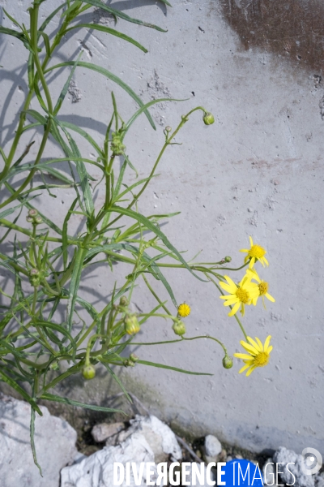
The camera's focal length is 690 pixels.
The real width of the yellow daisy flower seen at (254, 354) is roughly 2 cm.
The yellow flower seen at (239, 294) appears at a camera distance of 31 cm.
